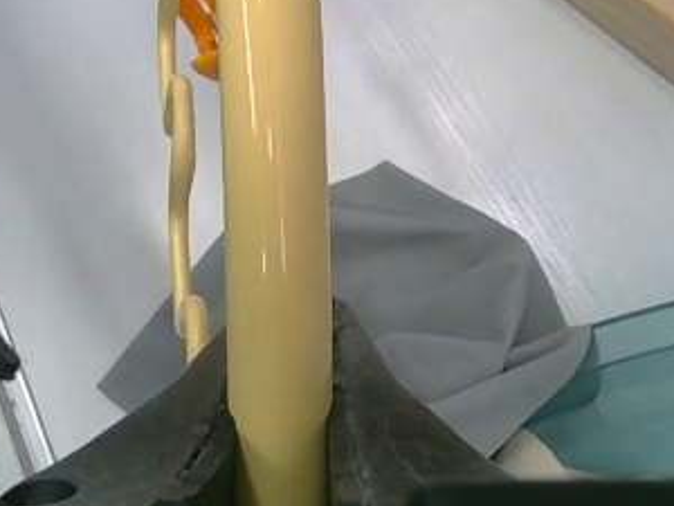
- closest to lens, pixel (140, 10) or pixel (259, 410): Pixel (259, 410)
- lens-to-pixel (317, 500) distance: 9.7 cm
- pixel (407, 381) depth estimate: 36.5 cm
- shallower of pixel (243, 439) and pixel (70, 226): Pixel (243, 439)
- camera-to-pixel (30, 412) distance: 47.5 cm
- true distance pixel (70, 226) to pixel (259, 410): 42.4 cm
